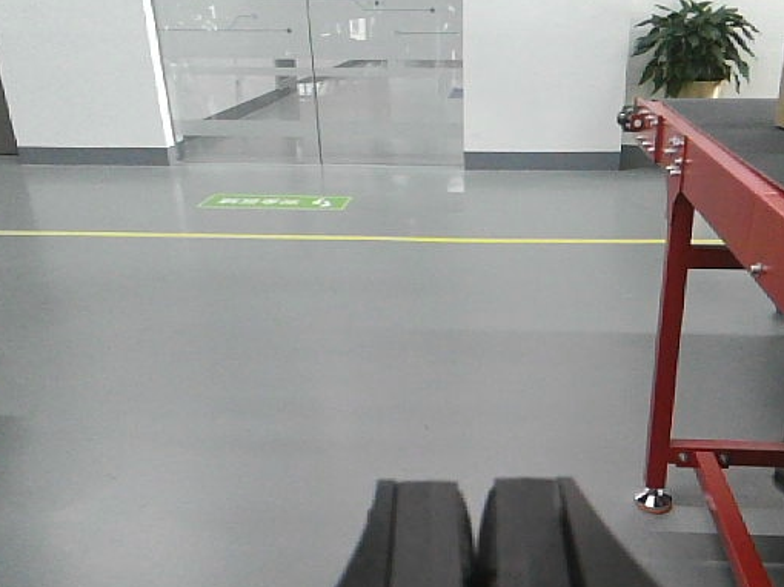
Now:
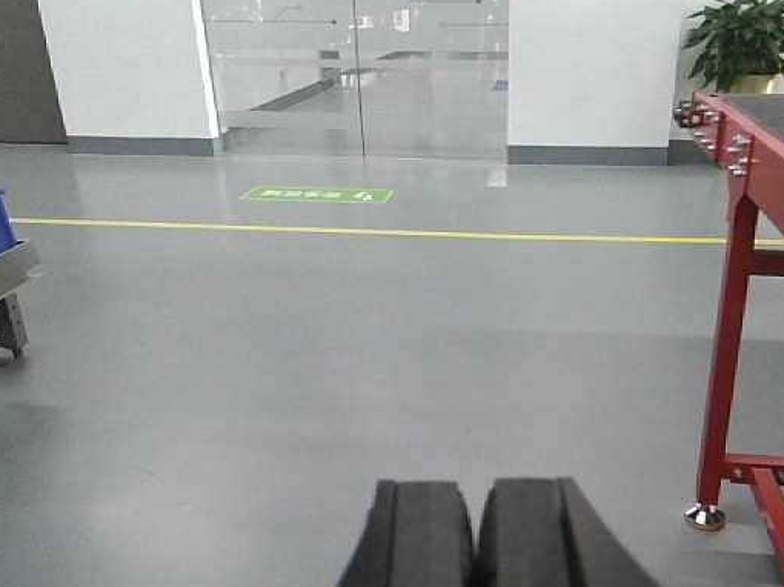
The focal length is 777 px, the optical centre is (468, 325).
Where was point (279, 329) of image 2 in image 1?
[238, 334]
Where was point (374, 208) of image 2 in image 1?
[333, 214]
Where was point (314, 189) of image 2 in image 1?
[272, 197]
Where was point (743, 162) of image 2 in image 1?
[678, 162]
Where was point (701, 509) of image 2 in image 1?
[650, 493]
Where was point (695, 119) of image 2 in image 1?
[637, 122]
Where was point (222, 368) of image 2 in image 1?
[181, 373]
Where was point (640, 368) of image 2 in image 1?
[592, 363]
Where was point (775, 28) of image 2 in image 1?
[720, 36]
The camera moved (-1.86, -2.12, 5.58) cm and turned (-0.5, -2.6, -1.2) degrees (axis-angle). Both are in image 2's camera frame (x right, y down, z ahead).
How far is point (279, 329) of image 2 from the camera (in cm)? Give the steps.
Same point in image 1: (238, 334)
Lens distortion: small
Corrected for the turn = (238, 334) rotated by (0.5, 2.6, 1.2) degrees = (276, 323)
Disparity in y = 323 − 329 = -6 px, too small to triangulate
Depth by eye ≈ 236.3 cm
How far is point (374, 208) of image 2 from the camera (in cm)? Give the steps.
Same point in image 1: (333, 214)
Lens distortion: small
Corrected for the turn = (333, 214) rotated by (0.5, 2.6, 1.2) degrees = (371, 205)
Disparity in x = 371 − 374 = -3 px, too small to triangulate
Depth by eye ≈ 361.0 cm
